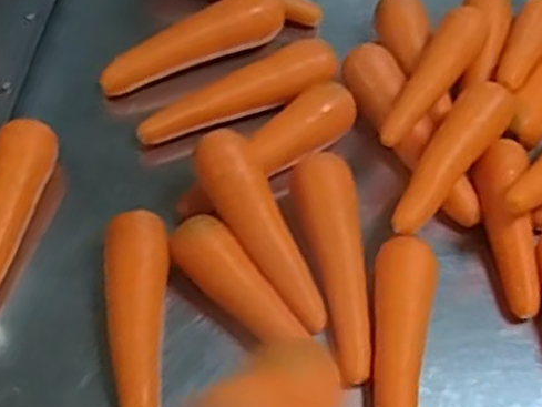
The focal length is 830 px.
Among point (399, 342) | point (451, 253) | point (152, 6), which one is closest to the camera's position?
point (399, 342)

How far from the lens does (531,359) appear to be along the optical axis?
0.628 metres

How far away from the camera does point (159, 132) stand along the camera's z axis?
69.5 cm

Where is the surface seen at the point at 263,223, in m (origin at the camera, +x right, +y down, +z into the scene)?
(-0.006, 0.015, 0.622)

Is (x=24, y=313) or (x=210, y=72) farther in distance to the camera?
(x=210, y=72)

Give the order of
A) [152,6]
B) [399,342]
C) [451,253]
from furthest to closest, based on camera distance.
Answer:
[152,6]
[451,253]
[399,342]

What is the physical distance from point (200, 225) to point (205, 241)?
1.9cm

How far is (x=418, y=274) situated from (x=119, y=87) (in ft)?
1.022

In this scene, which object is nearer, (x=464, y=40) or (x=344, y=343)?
(x=344, y=343)

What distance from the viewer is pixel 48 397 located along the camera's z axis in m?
0.583

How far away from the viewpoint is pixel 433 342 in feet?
2.041

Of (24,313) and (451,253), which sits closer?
(24,313)

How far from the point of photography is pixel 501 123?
0.683m

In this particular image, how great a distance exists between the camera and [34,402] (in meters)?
0.580

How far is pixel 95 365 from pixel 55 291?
68mm

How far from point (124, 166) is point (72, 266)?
0.106 metres

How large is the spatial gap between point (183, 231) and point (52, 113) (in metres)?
0.192

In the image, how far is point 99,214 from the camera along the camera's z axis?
2.178 feet

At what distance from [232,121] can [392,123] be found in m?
0.137

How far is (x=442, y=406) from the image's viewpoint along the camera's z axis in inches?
23.38

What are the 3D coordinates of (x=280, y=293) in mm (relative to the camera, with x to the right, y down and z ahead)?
(7, 67, 615)

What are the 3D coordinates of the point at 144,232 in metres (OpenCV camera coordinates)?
(-0.092, 0.021, 0.612)

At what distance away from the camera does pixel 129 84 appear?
0.740 metres
